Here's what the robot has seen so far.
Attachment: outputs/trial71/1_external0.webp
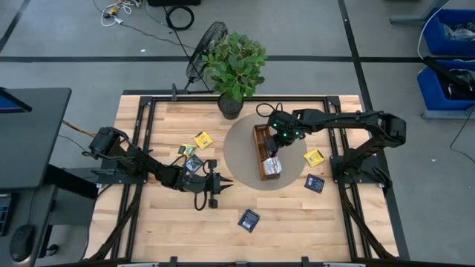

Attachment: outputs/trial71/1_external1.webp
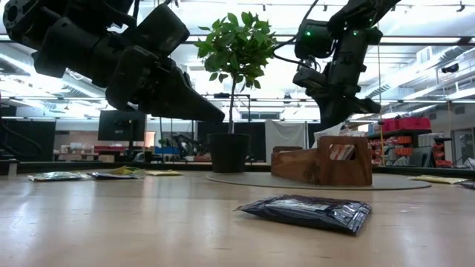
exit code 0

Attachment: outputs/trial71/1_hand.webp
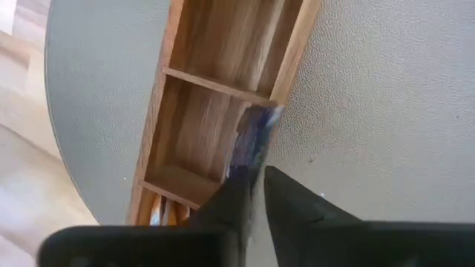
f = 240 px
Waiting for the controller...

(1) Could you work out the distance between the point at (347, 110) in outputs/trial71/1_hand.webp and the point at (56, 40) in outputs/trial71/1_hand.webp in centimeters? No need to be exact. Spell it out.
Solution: Twenty-six centimetres.
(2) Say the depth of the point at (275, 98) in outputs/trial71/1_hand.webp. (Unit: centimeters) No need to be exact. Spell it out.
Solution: Thirteen centimetres.
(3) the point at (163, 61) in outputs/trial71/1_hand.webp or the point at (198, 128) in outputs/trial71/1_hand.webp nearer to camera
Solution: The point at (163, 61) in outputs/trial71/1_hand.webp.
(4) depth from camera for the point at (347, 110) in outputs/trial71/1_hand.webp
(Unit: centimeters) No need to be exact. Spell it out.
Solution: Seventeen centimetres.
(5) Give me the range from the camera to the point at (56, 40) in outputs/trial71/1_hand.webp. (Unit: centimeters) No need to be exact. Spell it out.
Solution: Twenty-two centimetres.
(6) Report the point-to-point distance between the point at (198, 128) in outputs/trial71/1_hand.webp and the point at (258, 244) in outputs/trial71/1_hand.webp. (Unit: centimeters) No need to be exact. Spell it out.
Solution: Eleven centimetres.
